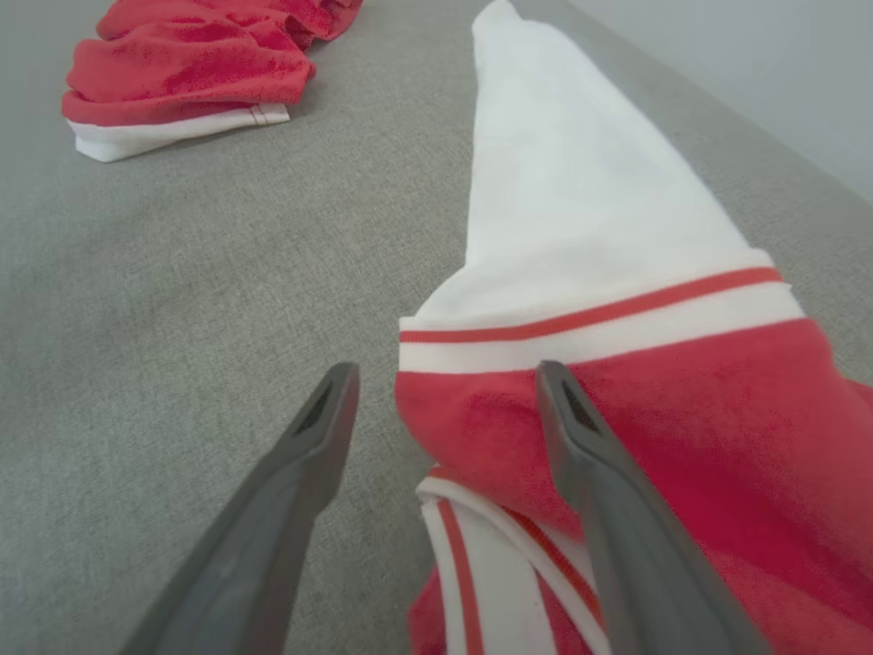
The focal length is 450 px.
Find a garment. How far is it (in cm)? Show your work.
Position in the image: (195, 66)
Endpoints: (67, 80), (306, 80)
Apparent span = 306 - 67 = 239 px
Actual span ~ 11.6 cm
Depth = focal length * actual span / apparent span = 450 * 11.6 / 239 = 21.8 cm
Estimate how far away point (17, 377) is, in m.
0.163
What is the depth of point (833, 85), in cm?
33.6
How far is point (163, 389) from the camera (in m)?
0.157
